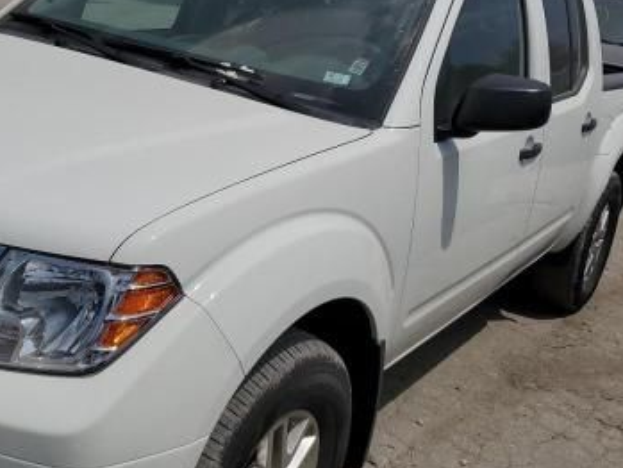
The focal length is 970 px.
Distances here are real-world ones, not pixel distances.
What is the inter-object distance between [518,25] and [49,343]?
2.53 meters

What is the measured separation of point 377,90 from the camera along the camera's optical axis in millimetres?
2845

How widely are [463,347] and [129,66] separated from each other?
255 centimetres

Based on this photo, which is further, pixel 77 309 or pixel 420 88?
pixel 420 88

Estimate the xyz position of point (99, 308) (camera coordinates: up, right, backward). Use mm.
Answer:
(-146, -419, -1879)

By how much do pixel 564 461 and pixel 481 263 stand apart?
0.88m

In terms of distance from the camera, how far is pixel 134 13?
3.41 metres

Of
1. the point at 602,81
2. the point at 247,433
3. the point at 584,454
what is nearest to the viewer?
the point at 247,433

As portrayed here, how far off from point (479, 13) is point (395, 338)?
3.87ft

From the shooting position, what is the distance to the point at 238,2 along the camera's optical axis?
3242 millimetres

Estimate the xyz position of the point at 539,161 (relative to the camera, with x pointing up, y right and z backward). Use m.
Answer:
(0.29, 0.89, -3.89)

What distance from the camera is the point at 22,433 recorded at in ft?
5.79

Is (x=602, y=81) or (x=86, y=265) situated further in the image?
(x=602, y=81)

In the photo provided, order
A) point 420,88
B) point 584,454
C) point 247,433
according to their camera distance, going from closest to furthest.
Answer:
point 247,433 → point 420,88 → point 584,454

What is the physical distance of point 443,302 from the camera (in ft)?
11.2

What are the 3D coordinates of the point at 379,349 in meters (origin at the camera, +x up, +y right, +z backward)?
(-0.33, 0.19, -2.81)

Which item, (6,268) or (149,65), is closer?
(6,268)

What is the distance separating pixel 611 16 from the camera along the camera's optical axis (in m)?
9.92

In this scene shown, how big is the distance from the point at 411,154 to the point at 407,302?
501mm

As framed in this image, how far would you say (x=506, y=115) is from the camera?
2.90 metres

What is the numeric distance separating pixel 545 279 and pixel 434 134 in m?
2.57

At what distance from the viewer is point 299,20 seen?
122 inches

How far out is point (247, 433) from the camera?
7.09ft
